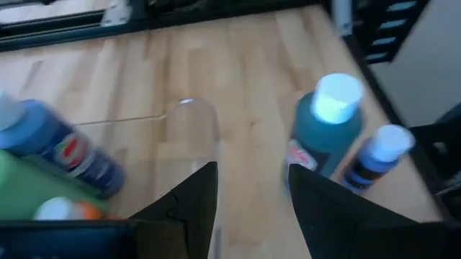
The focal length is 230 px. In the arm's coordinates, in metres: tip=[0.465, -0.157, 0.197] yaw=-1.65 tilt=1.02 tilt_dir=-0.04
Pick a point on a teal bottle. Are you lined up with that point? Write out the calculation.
Teal bottle: pixel (325, 129)
Going straight down, the gripper lands at: (252, 251)
Gap right in the picture ≈ 0.053 m
Gap up in the picture ≈ 0.046 m
Picture right, in the arm's axes = (cos(yaw), sin(yaw)) = (cos(-1.65), sin(-1.65)) = (-0.079, -0.997)
Picture up, in the arm's axes = (-sin(yaw), cos(yaw)) = (0.997, -0.079)
Move = gap right × picture right + gap up × picture up = 0.053 × (-0.079, -0.997) + 0.046 × (0.997, -0.079) = (0.042, -0.056) m
Goal = tip + move = (0.465, -0.157) + (0.042, -0.056) = (0.507, -0.213) m
Length of the move = √(0.042² + (-0.056)²) = 0.070 m
Lined up (within 0.02 m)? 0.070 ≥ 0.02, so no
